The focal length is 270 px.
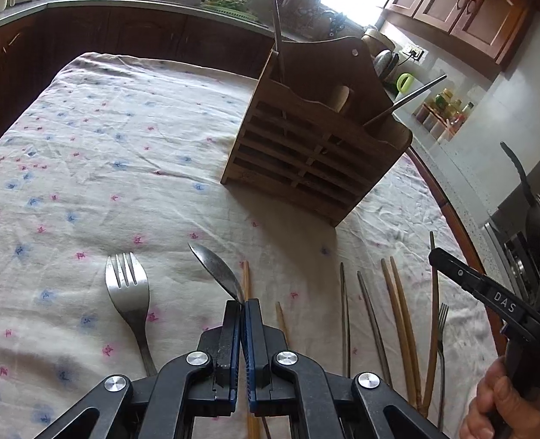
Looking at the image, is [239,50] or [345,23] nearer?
[239,50]

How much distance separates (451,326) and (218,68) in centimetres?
126.8

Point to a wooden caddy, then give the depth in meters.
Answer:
(312, 150), 0.235 meters

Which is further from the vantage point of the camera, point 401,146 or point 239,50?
point 239,50

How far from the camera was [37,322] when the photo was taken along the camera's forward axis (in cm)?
11.0

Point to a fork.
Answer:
(128, 288)

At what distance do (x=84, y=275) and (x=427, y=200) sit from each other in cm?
61.2

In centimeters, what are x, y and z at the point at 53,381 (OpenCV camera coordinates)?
(-12.5, 9.5, 9.5)

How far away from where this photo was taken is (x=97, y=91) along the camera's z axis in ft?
0.944

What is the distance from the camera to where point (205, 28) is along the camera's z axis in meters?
0.922

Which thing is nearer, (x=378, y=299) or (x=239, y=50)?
(x=378, y=299)

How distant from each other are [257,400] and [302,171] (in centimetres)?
21.6

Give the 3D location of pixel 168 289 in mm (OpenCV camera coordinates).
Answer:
(-70, 49, 171)

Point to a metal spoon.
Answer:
(219, 270)

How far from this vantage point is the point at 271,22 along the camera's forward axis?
1.225 metres

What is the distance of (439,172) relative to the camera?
1.913 ft

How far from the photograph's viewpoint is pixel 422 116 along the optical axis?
1010mm

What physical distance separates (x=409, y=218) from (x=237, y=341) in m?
0.420

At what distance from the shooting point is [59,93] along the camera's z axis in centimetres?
25.4

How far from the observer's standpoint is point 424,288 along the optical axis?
12.42 inches
